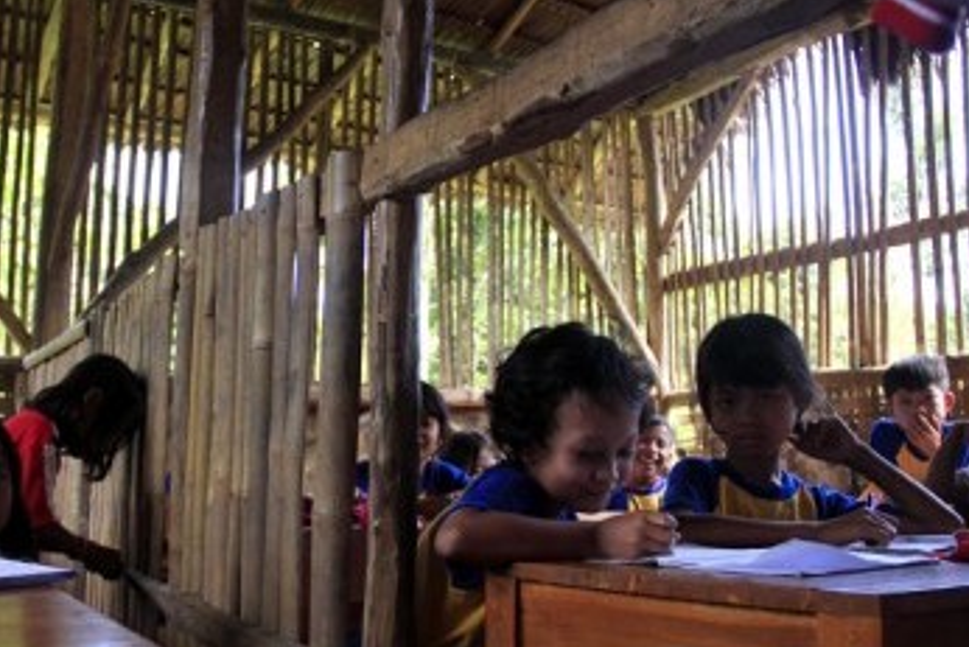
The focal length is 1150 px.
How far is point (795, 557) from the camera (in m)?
1.543
